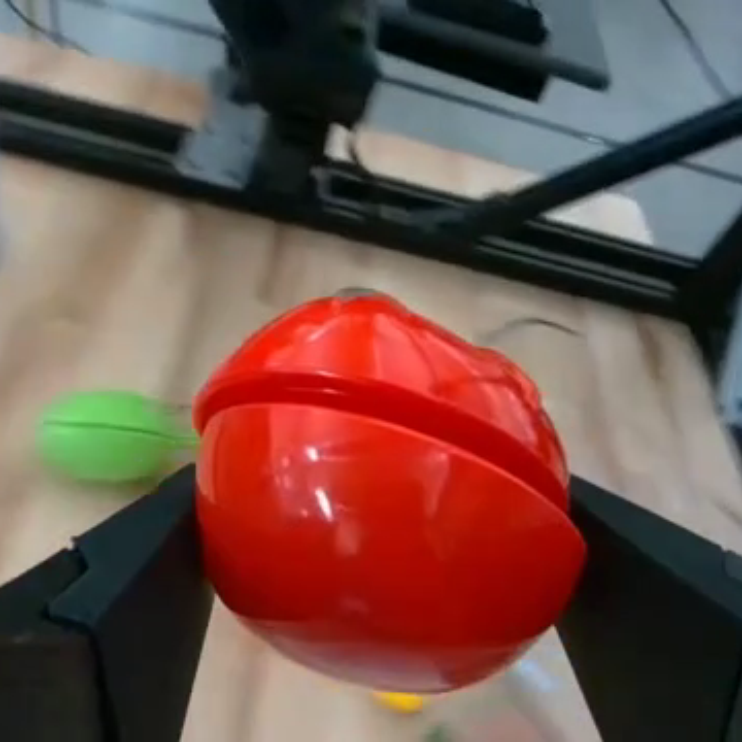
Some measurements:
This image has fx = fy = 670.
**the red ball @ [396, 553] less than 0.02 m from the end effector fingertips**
nope

